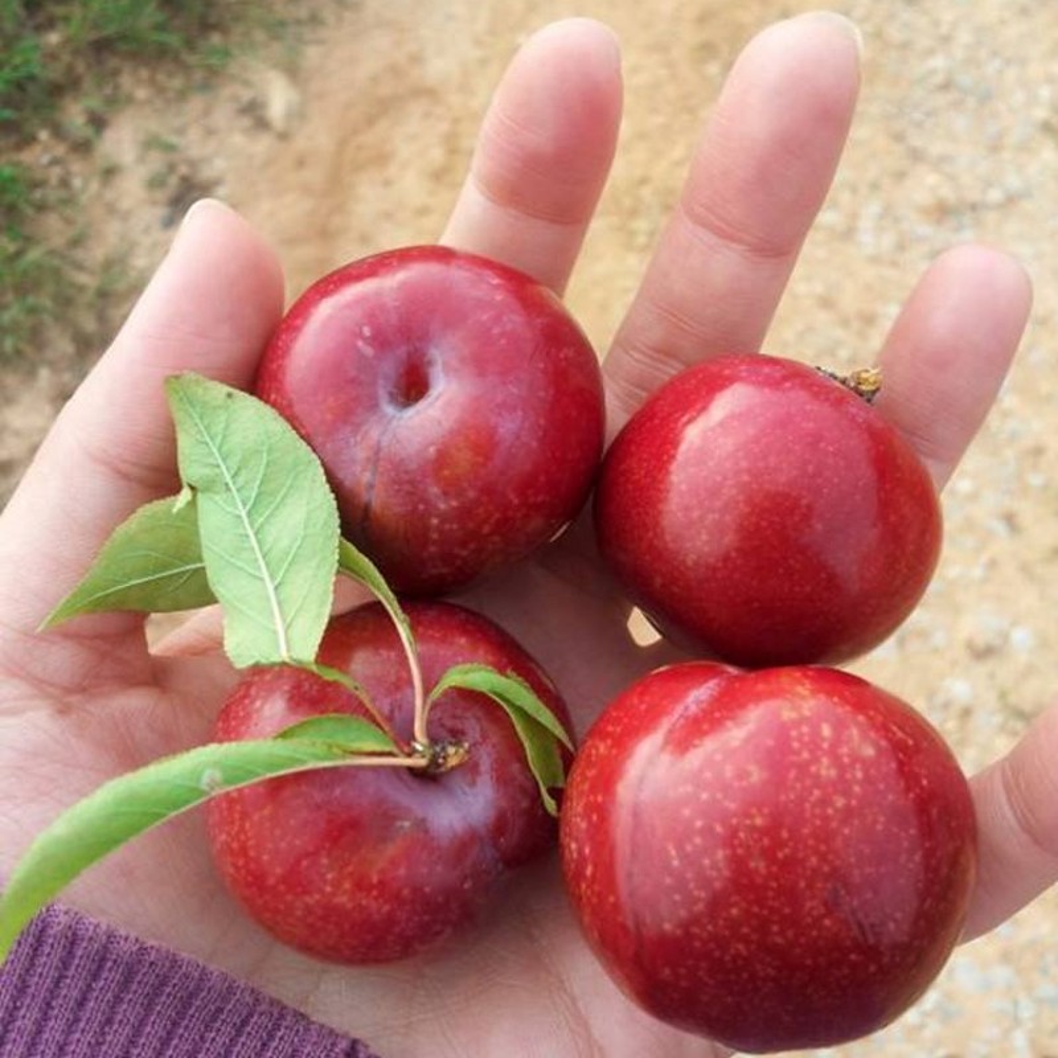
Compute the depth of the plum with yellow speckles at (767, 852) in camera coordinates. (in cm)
24.7 cm
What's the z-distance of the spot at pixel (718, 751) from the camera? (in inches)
9.9 in
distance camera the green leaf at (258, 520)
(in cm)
27.1 cm
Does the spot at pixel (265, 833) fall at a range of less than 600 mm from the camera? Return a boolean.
true
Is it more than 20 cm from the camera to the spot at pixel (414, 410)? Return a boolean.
true
